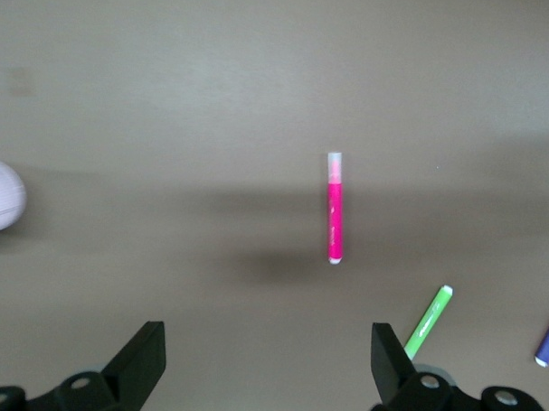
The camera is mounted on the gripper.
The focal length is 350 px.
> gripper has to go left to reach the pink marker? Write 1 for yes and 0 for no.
0
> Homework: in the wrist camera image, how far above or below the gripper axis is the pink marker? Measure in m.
up 0.053 m
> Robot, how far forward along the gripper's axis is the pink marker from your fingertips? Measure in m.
0.247 m
